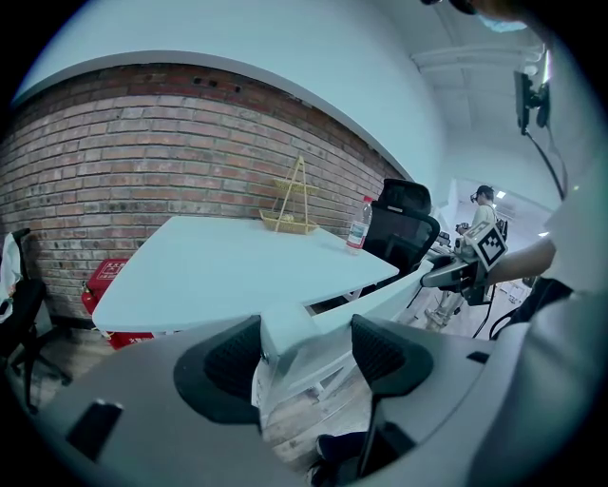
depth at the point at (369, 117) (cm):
68.5
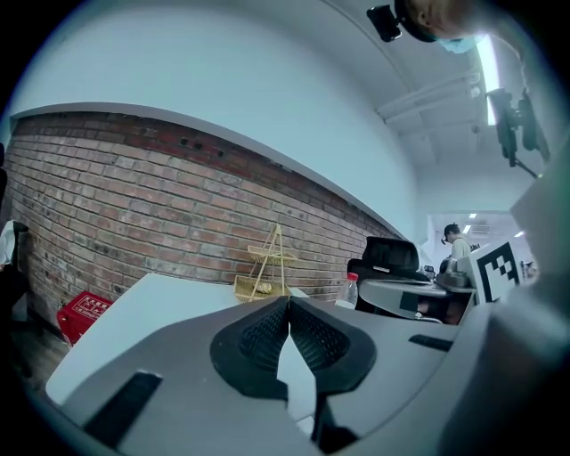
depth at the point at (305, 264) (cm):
83.7
